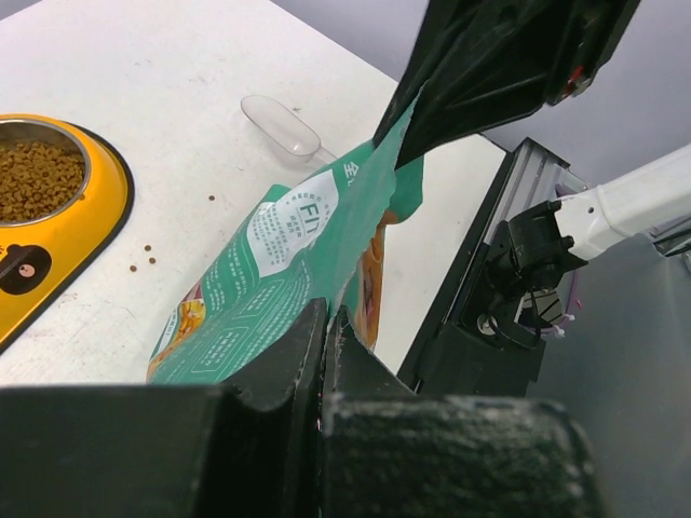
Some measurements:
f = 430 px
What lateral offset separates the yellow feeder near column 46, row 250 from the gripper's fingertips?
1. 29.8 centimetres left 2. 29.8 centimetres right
1

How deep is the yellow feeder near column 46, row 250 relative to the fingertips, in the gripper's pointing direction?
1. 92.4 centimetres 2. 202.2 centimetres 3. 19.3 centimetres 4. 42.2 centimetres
3

